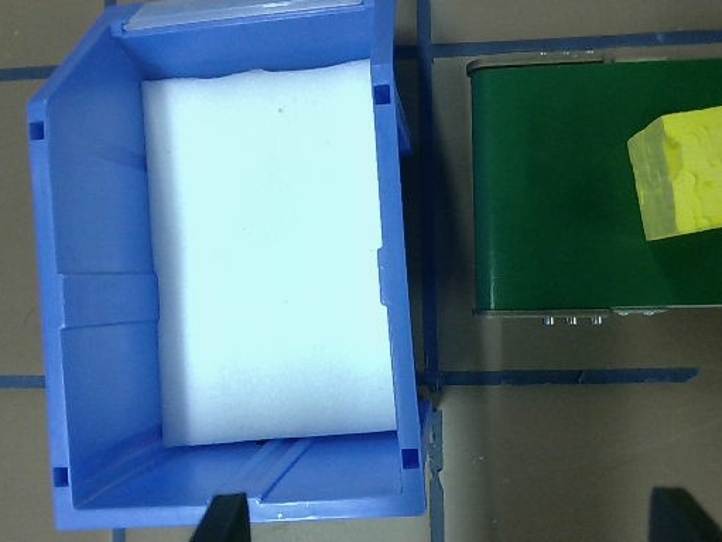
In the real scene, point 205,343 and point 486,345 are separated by 19.8 centimetres, point to point.
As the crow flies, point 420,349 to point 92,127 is 26.1 centimetres.
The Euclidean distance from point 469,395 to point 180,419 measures 20.4 centimetres.
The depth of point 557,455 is 45.7 centimetres.
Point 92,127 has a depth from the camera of 41.2 centimetres.
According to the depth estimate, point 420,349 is 47.2 centimetres from the camera.
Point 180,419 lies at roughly 46.1 centimetres from the camera.
